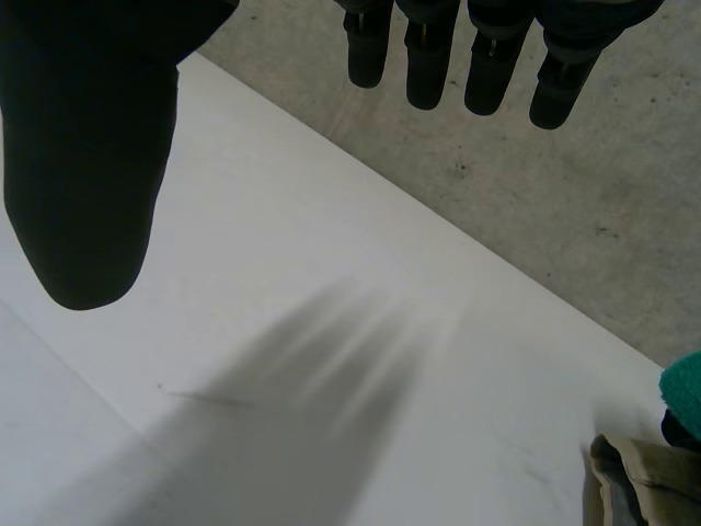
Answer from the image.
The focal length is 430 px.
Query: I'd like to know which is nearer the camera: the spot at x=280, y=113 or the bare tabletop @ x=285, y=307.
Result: I'd say the bare tabletop @ x=285, y=307.
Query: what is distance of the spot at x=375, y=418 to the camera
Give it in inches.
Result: About 9.9 inches from the camera.
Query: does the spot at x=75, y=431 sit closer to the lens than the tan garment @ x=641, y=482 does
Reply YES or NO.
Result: YES
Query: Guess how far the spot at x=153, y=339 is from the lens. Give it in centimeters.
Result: Estimated at 22.6 centimeters.
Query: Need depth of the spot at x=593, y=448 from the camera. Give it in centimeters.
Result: That's 31.0 centimeters.
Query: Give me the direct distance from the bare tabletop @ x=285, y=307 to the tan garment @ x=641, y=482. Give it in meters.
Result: The distance is about 0.243 meters.
